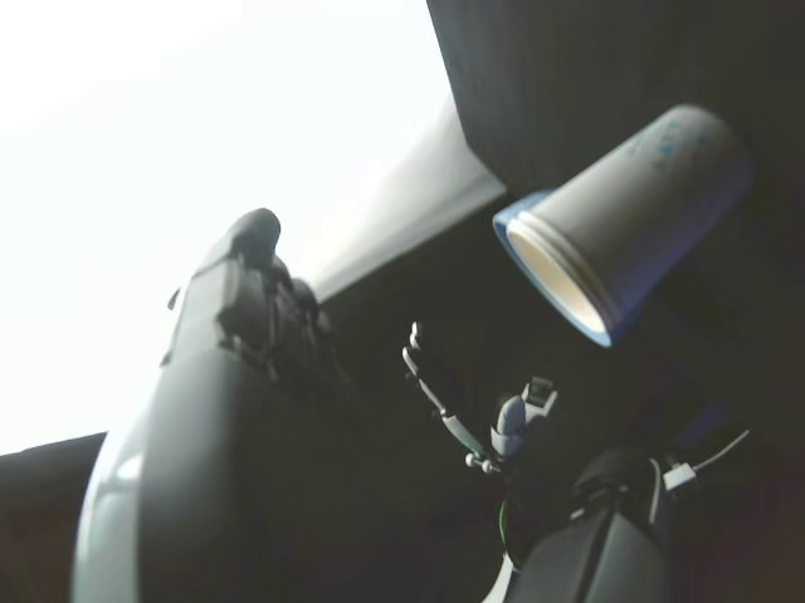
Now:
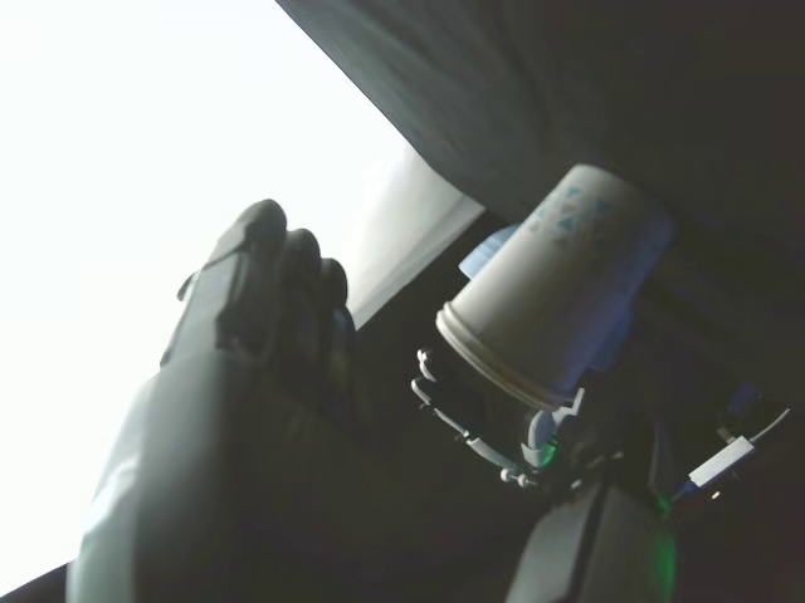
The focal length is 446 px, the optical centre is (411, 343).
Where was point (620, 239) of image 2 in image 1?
[711, 174]
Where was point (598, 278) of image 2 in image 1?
[685, 203]
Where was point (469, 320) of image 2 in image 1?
[560, 219]
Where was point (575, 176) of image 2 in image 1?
[675, 115]
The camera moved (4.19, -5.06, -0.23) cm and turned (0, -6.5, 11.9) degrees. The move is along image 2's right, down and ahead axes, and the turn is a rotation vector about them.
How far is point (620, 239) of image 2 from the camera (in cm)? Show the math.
Match in image 1: (711, 174)
Lens distortion: too large to triangulate
Depth by eye ≈ 14.4 cm
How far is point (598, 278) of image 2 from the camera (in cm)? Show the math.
Match in image 1: (685, 203)
Lens distortion: too large to triangulate
Depth by eye ≈ 14.5 cm
